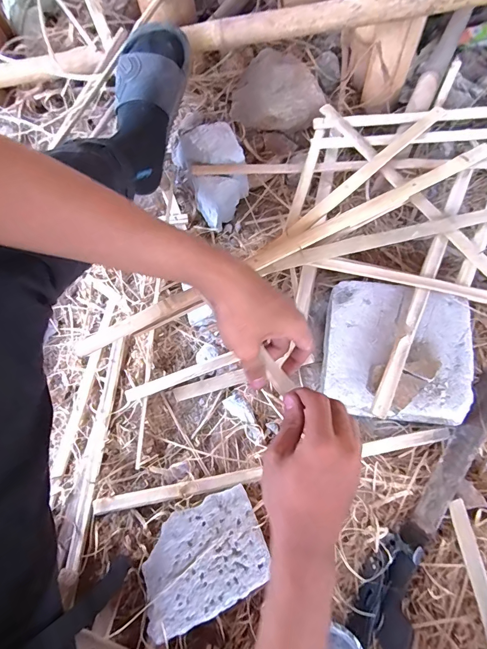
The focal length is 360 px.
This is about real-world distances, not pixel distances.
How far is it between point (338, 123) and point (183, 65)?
30.4cm

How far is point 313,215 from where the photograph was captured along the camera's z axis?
58.2cm

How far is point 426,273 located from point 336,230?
0.151 metres

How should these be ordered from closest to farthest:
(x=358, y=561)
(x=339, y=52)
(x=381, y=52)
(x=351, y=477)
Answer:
(x=351, y=477) → (x=358, y=561) → (x=381, y=52) → (x=339, y=52)

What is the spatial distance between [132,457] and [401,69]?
2.865 ft

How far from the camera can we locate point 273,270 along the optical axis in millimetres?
534

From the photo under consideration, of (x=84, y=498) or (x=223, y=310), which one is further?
(x=84, y=498)

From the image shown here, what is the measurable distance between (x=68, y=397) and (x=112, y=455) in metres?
0.124

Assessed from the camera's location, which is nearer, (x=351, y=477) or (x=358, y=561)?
(x=351, y=477)

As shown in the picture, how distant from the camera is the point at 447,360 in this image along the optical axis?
508 mm

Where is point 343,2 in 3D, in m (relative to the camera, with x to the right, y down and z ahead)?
(0.166, -0.532, 0.594)

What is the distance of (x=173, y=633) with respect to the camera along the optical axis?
1.302ft

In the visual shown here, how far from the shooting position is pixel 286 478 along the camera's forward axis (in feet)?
0.991

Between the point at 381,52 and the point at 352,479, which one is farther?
the point at 381,52

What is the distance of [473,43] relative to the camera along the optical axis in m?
0.858

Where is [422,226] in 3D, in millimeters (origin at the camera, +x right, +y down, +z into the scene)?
(283, -155, 568)

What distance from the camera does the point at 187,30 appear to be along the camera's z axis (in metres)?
0.629

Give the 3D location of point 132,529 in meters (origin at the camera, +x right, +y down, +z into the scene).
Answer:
(-0.158, 0.293, 0.513)

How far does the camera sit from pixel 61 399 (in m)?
0.584

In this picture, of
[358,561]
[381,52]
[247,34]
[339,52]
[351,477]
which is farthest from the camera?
[339,52]

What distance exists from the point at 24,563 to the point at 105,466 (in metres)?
0.217

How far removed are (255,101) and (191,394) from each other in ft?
1.965

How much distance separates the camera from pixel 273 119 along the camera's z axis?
72.0 centimetres
